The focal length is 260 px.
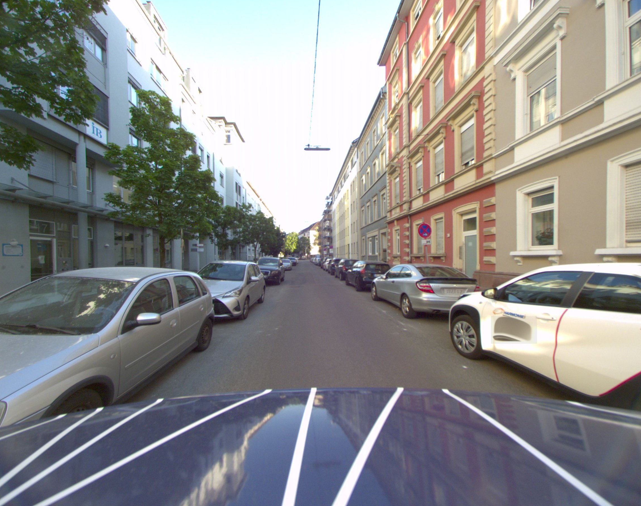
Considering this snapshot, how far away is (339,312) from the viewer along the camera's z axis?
780 cm

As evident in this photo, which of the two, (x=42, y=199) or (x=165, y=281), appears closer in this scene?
(x=165, y=281)

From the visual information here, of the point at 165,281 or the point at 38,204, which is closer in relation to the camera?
the point at 165,281

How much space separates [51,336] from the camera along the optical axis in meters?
2.25

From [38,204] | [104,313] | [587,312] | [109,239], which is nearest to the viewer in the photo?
[587,312]

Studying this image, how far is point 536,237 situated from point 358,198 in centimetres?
2385

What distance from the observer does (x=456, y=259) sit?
11684 millimetres

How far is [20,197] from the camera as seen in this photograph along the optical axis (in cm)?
876

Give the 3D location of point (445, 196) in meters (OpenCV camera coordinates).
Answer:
(6.04, -2.73, 12.58)

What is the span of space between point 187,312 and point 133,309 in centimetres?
112

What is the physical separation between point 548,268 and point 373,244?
18573 millimetres

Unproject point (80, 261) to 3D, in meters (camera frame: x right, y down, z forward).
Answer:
(-9.84, 0.35, 10.25)

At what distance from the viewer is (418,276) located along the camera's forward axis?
21.2ft

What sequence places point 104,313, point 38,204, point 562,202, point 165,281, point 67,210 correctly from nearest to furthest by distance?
point 104,313, point 165,281, point 562,202, point 38,204, point 67,210

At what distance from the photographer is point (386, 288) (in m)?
7.84

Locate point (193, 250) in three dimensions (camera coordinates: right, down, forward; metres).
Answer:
(-12.15, -0.19, 24.26)

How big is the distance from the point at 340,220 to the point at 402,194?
3105 cm

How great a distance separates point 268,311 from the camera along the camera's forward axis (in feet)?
26.6

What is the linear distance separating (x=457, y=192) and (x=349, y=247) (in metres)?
26.4

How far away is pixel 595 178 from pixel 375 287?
607cm

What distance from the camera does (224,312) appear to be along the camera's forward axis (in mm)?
5869

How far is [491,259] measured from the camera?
31.2 ft

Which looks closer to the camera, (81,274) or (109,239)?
(81,274)
